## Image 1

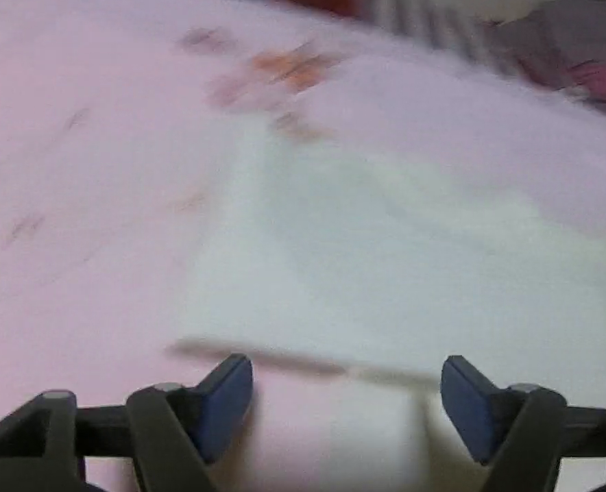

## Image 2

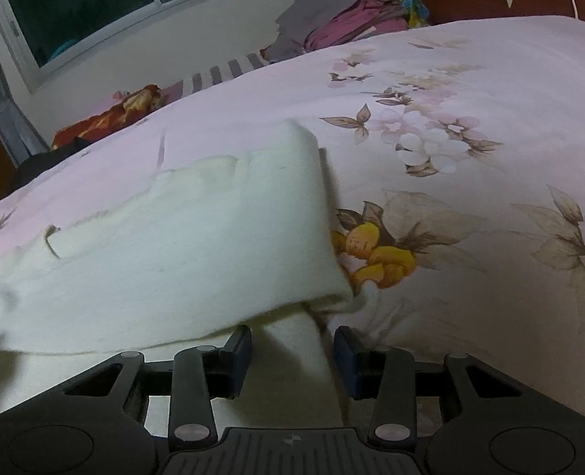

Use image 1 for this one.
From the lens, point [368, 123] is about 33 cm away.
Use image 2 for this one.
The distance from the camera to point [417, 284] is 17 cm.
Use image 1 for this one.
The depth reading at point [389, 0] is 150 cm.
